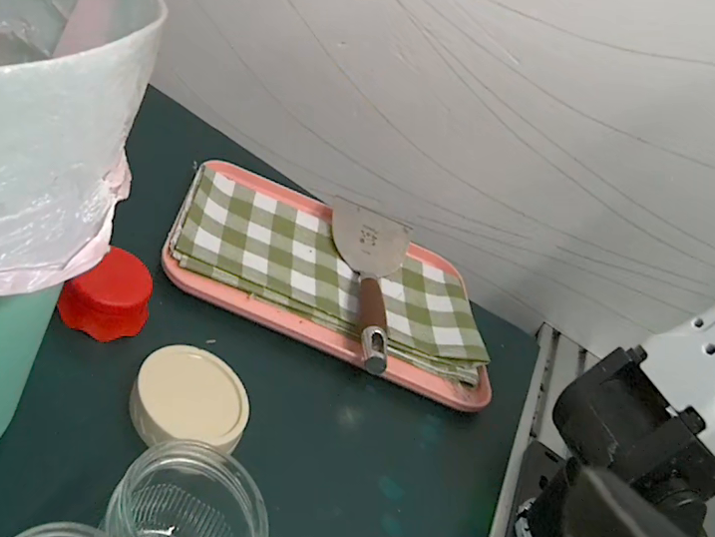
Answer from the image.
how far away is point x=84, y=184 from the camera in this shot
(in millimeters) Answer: 239 mm
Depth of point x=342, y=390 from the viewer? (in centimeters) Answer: 57.0 cm
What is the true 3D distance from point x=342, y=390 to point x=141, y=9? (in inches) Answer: 14.0 in
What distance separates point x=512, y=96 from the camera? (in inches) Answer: 29.0 in
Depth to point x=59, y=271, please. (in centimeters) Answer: 22.1 cm
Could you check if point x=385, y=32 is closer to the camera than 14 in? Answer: No
